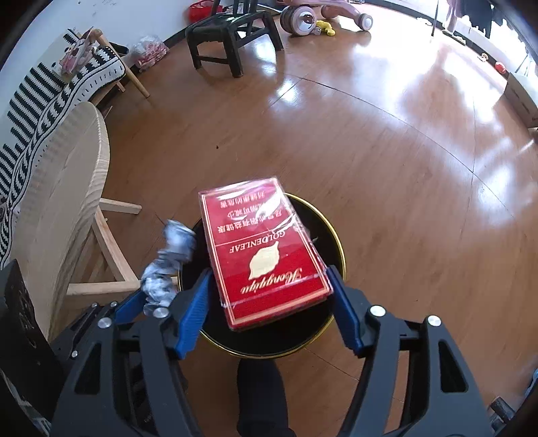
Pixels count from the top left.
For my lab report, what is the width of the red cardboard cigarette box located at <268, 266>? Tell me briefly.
Just about 5.4 cm.

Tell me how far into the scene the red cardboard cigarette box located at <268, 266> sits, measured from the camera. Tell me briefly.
10.4 cm from the camera.

